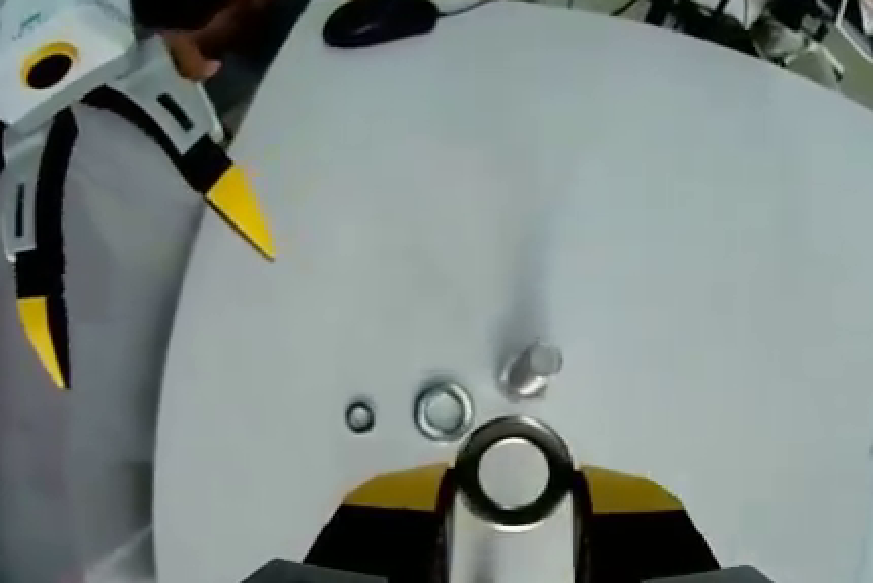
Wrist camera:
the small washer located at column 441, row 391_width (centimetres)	3.5
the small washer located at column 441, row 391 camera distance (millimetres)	247
